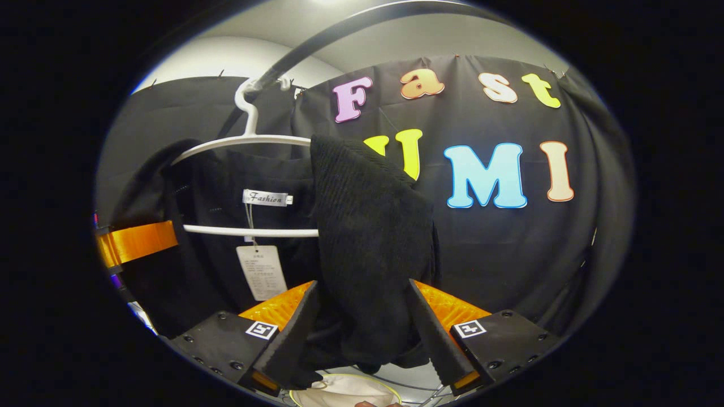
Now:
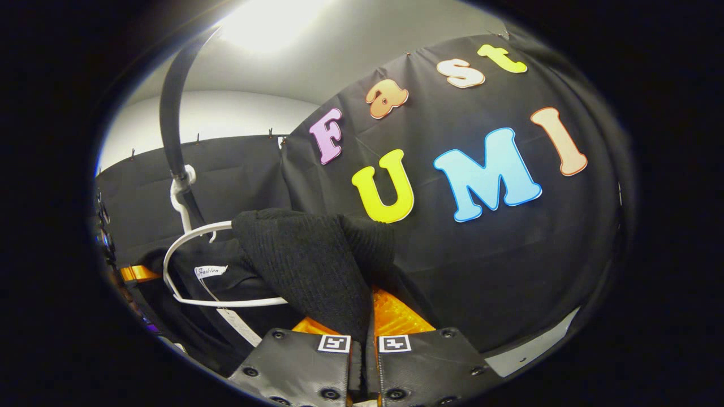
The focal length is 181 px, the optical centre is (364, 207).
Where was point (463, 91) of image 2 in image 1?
[493, 103]
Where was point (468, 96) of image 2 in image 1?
[496, 108]
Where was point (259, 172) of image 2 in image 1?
[268, 115]
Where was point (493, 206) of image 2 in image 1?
[483, 202]
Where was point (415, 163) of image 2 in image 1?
[428, 146]
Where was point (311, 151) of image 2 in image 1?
[328, 108]
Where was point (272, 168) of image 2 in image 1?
[282, 114]
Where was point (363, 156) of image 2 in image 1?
[381, 125]
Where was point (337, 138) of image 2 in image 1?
[360, 103]
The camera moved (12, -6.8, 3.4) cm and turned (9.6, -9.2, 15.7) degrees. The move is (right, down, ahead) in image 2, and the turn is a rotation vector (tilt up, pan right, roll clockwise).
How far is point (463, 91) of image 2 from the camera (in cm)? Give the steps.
Match in image 1: (493, 103)
Lens distortion: too large to triangulate
Depth by eye: about 54.7 cm
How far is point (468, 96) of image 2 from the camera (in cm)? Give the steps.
Match in image 1: (496, 108)
Lens distortion: too large to triangulate
Depth by eye: about 53.7 cm
